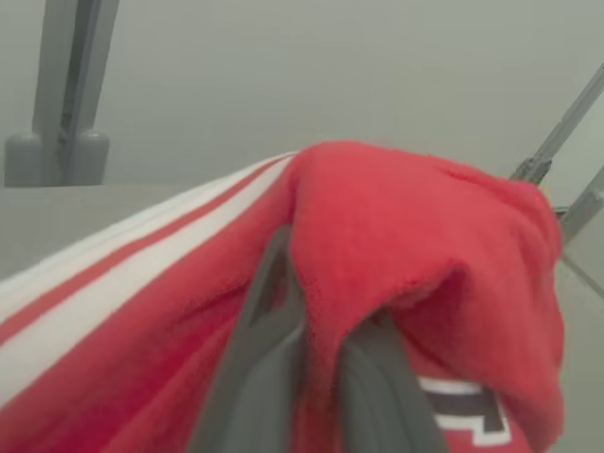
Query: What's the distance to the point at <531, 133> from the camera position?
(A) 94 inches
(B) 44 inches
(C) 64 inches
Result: B
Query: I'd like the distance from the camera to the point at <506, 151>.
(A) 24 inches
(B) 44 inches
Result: B
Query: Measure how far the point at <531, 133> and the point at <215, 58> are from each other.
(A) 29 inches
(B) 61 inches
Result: A
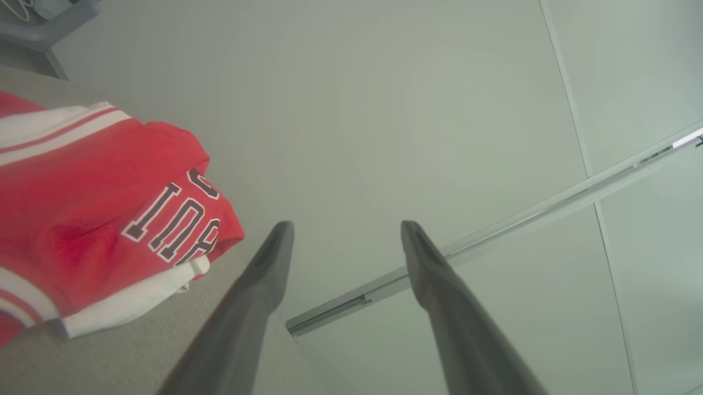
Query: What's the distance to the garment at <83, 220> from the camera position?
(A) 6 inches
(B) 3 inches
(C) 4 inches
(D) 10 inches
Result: A
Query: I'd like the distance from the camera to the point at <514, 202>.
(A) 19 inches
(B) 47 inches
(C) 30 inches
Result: C
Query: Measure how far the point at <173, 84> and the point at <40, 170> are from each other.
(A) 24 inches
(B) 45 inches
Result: A
